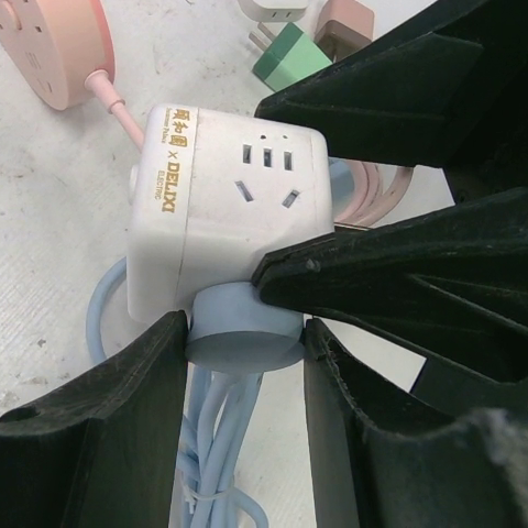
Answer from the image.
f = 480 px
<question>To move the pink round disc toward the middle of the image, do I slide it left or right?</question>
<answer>right</answer>
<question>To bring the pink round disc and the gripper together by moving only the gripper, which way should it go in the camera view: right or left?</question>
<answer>left</answer>
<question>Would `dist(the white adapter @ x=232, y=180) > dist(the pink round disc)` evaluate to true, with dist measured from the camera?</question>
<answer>no</answer>
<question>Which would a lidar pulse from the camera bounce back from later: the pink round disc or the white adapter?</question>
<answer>the pink round disc</answer>
